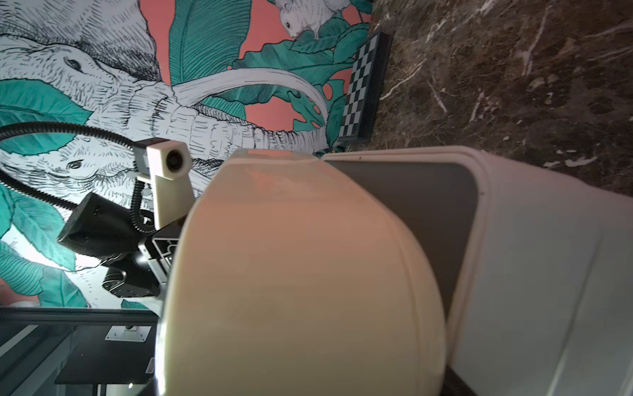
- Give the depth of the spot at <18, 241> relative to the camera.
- 56.8 cm
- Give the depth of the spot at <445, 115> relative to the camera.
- 41.2 cm
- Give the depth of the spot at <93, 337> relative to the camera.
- 69.2 cm
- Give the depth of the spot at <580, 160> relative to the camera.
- 24.9 cm
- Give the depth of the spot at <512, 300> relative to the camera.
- 8.5 cm
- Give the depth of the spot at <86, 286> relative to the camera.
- 63.0 cm
